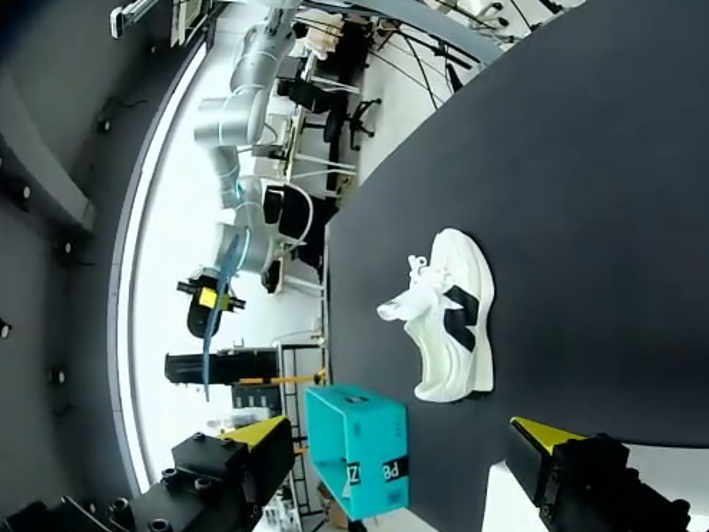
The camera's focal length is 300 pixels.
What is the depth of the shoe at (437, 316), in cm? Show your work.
Real size ~ 17.2 cm
Edge pixels: (380, 316), (487, 316)
Size in the image = 487 - 380 = 107 px
Distance from the camera = focal length * real size / size in the image = 300 * 17.2 / 107 = 48.2 cm
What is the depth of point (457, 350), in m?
0.445
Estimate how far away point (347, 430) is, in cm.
61.7
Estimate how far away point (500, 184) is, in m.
0.459
